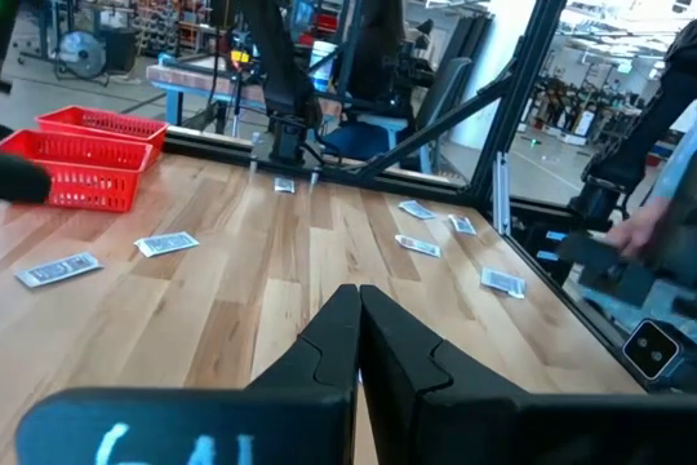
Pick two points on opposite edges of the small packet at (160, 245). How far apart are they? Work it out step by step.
Physical size ≈ 5.9 cm
Opposite edges: (139, 249), (194, 239)
Size in pixels = √((194 - 139)² + (249 - 239)²) = 56 px
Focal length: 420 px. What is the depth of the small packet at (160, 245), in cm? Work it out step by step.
Distance from the camera = focal length × physical size / size in pixels = 420 × 5.9 / 56 = 44.2 cm
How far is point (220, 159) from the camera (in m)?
0.750
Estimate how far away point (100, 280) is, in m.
0.376
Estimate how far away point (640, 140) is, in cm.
68.5
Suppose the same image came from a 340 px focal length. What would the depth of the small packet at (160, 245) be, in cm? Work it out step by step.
Distance from the camera = focal length × physical size / size in pixels = 340 × 5.9 / 56 = 35.8 cm
